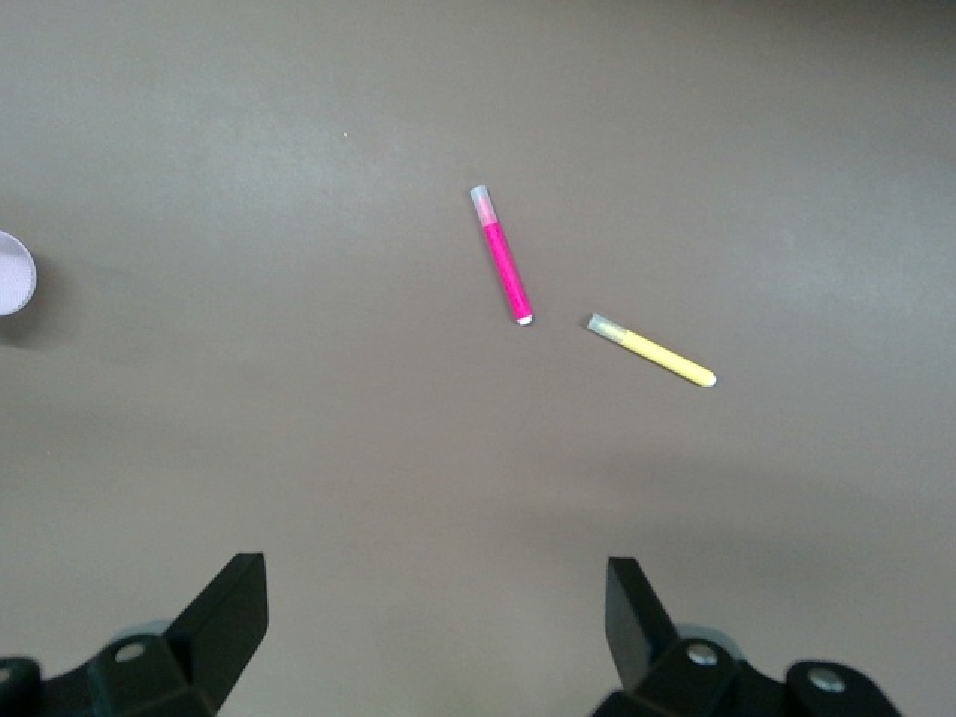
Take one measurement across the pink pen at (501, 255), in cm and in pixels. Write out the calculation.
Physical size ≈ 13.3 cm
Opposite edges: (477, 187), (527, 324)
Apparent size = √((527 − 477)² + (324 − 187)²) = 146 px
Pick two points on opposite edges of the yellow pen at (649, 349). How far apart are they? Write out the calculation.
Physical size ≈ 13.4 cm
Opposite edges: (591, 320), (714, 383)
Apparent size = √((714 − 591)² + (383 − 320)²) = 138 px
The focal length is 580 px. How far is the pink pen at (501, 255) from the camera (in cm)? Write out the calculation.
Depth = focal length × physical size / apparent size = 580 × 13.3 / 146 = 52.8 cm
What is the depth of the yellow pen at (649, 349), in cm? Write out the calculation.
Depth = focal length × physical size / apparent size = 580 × 13.4 / 138 = 56.3 cm
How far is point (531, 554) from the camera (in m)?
0.586
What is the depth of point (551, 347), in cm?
55.6
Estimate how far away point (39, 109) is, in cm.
53.0
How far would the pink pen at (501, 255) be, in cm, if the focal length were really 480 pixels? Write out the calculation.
Depth = focal length × physical size / apparent size = 480 × 13.3 / 146 = 43.7 cm
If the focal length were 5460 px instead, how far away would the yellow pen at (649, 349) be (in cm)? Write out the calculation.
Depth = focal length × physical size / apparent size = 5460 × 13.4 / 138 = 530.2 cm
